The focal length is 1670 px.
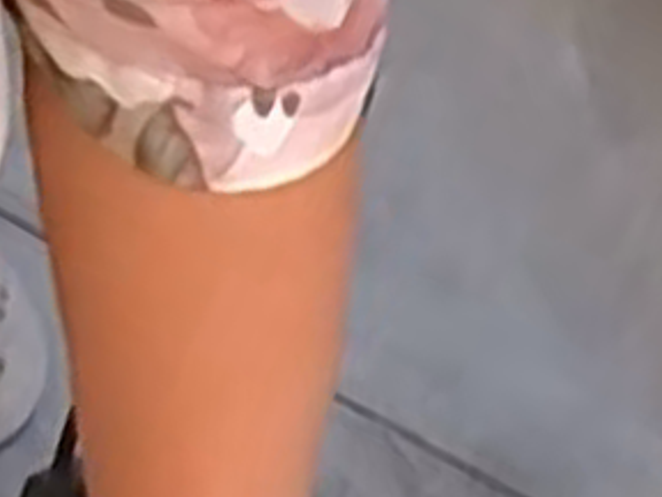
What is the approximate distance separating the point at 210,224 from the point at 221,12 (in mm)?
48

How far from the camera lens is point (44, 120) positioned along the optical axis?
33.6 cm

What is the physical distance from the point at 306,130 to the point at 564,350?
29.6 centimetres

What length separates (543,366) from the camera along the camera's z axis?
0.603 metres

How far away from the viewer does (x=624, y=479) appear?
578 millimetres

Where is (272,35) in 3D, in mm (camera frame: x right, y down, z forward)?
(-11, -39, 309)

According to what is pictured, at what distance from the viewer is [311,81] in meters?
0.322

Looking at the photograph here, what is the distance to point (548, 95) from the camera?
0.643 m

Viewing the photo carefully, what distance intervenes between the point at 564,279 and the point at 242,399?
283 millimetres

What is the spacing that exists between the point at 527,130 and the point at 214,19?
0.348 metres

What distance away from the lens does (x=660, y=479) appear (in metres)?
0.578

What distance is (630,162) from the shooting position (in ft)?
2.070

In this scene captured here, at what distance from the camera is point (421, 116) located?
0.644 m

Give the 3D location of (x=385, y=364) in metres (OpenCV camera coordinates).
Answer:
(0.019, 0.042, 0.599)

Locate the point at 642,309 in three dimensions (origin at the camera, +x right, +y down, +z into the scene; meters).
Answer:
(0.113, 0.022, 0.610)

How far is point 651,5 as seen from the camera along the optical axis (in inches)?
26.09
